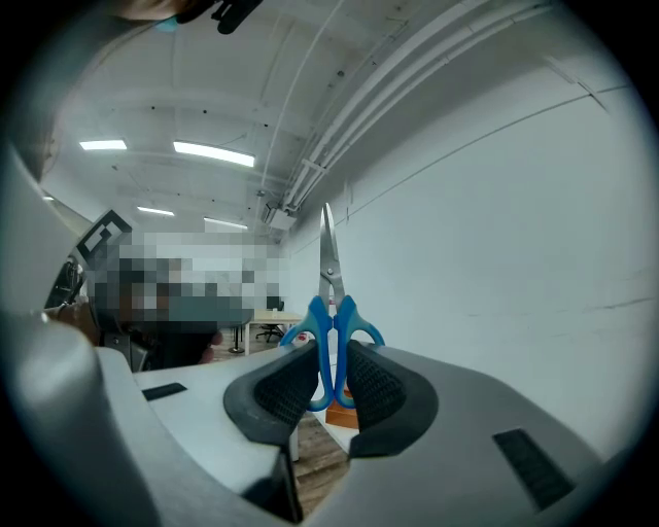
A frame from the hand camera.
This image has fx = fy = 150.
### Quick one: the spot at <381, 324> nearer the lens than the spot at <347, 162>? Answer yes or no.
Yes.

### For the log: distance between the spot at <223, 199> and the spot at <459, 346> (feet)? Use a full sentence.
A string stretched from the spot at <223, 199> to the spot at <459, 346> would measure 17.1 ft.

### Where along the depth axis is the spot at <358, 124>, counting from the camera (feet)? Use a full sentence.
In this image, the depth of the spot at <358, 124> is roughly 4.0 ft.

